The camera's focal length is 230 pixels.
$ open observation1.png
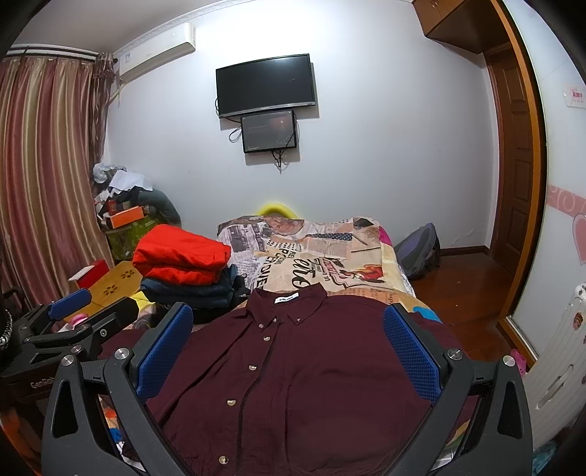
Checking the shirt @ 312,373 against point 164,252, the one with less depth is the shirt @ 312,373.
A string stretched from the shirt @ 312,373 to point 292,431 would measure 102mm.
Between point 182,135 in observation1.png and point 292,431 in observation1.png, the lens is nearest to point 292,431 in observation1.png.
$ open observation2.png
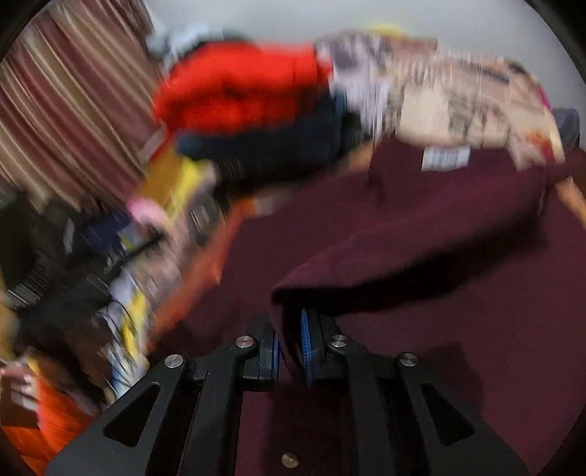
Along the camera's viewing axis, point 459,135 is 209mm out.
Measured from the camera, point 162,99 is 234mm away.
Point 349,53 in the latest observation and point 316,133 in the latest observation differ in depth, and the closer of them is point 316,133 in the latest observation.
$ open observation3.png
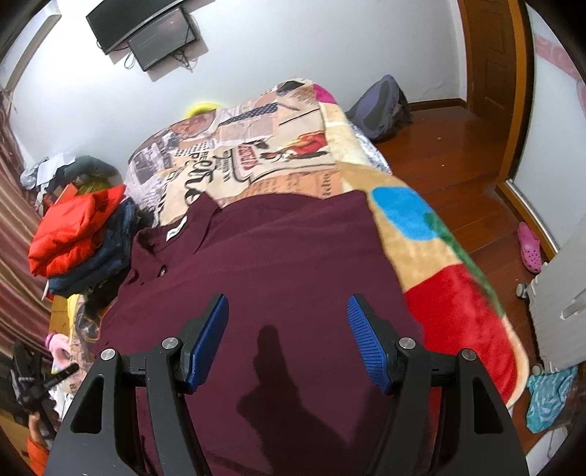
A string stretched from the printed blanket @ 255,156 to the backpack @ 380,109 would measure 1023mm.
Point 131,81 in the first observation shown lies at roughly 1331mm from the camera.
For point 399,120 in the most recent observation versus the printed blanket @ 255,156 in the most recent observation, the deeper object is point 399,120 in the most recent observation.
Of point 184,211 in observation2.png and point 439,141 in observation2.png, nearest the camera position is point 439,141 in observation2.png.
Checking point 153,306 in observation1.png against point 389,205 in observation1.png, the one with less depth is point 153,306 in observation1.png.
